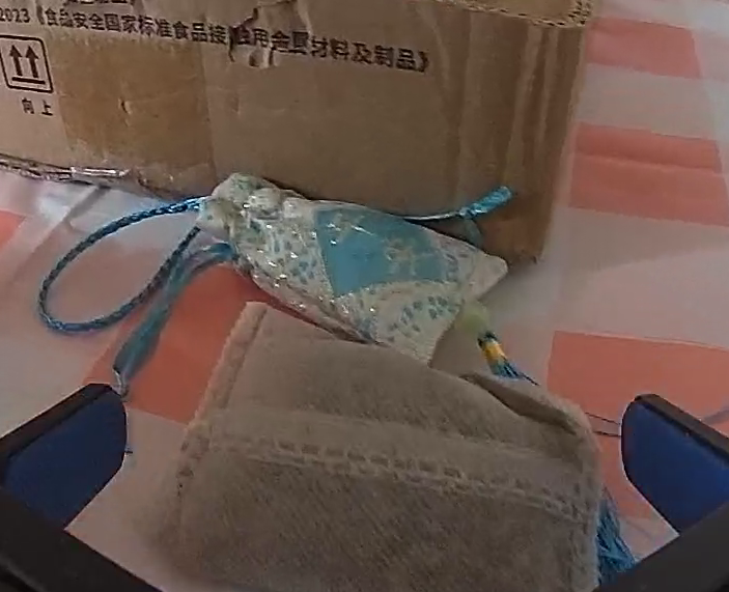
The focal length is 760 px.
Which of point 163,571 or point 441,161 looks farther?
point 441,161

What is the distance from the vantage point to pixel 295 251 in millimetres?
192

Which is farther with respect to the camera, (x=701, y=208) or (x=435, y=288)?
(x=701, y=208)

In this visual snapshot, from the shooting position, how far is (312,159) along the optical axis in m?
0.21

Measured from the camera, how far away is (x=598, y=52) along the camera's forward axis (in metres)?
0.32

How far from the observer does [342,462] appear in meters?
0.15

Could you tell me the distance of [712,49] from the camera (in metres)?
0.33

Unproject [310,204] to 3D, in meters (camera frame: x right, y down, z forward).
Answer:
(-0.014, -0.024, 0.202)

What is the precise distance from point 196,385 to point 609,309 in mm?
112

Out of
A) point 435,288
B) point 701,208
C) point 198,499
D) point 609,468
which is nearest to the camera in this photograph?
point 198,499

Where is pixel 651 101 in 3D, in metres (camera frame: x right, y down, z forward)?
(0.118, -0.078, 0.293)

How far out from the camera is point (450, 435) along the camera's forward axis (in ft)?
0.49

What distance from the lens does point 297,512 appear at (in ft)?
0.47

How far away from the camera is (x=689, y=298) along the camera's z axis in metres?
0.21

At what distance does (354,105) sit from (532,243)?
0.201 ft

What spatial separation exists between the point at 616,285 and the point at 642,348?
0.03 metres

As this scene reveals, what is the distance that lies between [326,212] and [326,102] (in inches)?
1.13

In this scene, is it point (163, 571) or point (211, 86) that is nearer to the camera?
point (163, 571)

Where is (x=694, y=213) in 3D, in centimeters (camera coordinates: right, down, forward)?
(10.9, -2.6, 23.8)

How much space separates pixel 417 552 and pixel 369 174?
0.10 m

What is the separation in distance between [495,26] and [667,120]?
144 millimetres

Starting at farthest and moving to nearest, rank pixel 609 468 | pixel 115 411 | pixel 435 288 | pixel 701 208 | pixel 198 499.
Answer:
pixel 701 208, pixel 435 288, pixel 609 468, pixel 198 499, pixel 115 411

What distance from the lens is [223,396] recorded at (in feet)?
0.51
